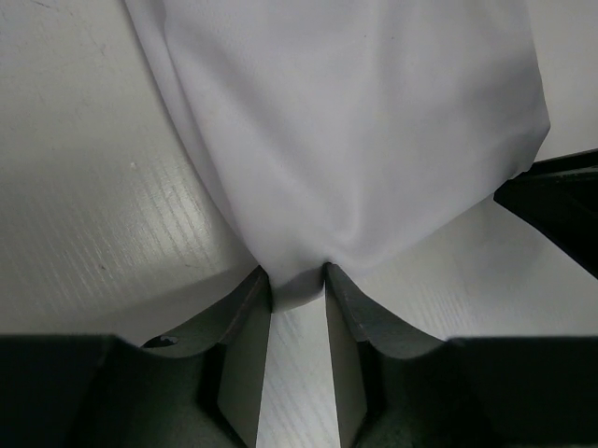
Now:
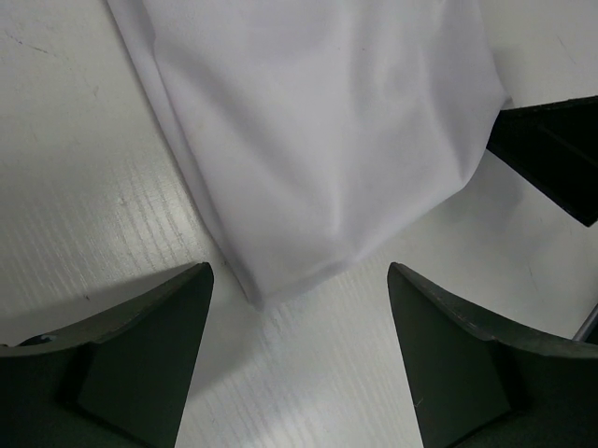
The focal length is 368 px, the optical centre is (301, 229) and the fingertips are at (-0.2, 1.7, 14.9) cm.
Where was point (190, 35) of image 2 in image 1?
[199, 11]
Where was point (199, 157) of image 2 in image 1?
[211, 144]
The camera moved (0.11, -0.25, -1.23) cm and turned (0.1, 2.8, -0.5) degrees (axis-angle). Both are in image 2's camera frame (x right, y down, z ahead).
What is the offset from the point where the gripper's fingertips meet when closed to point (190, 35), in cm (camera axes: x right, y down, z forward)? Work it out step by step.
In image 1: (199, 11)
Lens distortion: small
Without the rotation = (199, 11) rotated by (-0.1, -2.8, 0.5) degrees = (181, 8)
Disparity in y = 8 - 35 = -27 px
Pixels from centre = 8 - 229 = -221 px
Depth = (focal length * move down - pixels from centre * move ahead) / disparity = (368 * (-0.25) - (-221) * (-1.23)) / (-27) = (-92 - 271.83) / (-27) = -363.83 / (-27) = 13.5 cm
Right of the camera = (x - centre x) * depth / focal length = (190 - 301) * 13.5 / 368 = -4.1 cm
Down from the camera = (y - centre y) * depth / focal length = (35 - 229) * 13.5 / 368 = -7.1 cm
From the fingertips = (right, down, depth) - fingertips = (-4.1, -7.1, 13.5) - (-0.2, 1.7, 14.9) = (-3.9, -8.8, -1.4) cm
Between the fingers? no
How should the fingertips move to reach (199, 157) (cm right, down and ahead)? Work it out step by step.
In image 1: (211, 144)
Lens distortion: small
Without the rotation = (211, 144) rotated by (-0.1, -2.8, 0.5) degrees = (192, 143)
Disparity in y = 143 - 157 = -14 px
Pixels from centre = 143 - 229 = -86 px
Depth = (focal length * move down - pixels from centre * move ahead) / disparity = (368 * (-0.25) - (-86) * (-1.23)) / (-14) = (-92 - 105.78) / (-14) = -197.78 / (-14) = 14.1 cm
Right of the camera = (x - centre x) * depth / focal length = (199 - 301) * 14.1 / 368 = -3.9 cm
Down from the camera = (y - centre y) * depth / focal length = (157 - 229) * 14.1 / 368 = -2.8 cm
From the fingertips = (right, down, depth) - fingertips = (-3.9, -2.8, 14.1) - (-0.2, 1.7, 14.9) = (-3.7, -4.5, -0.8) cm
Between the fingers? no
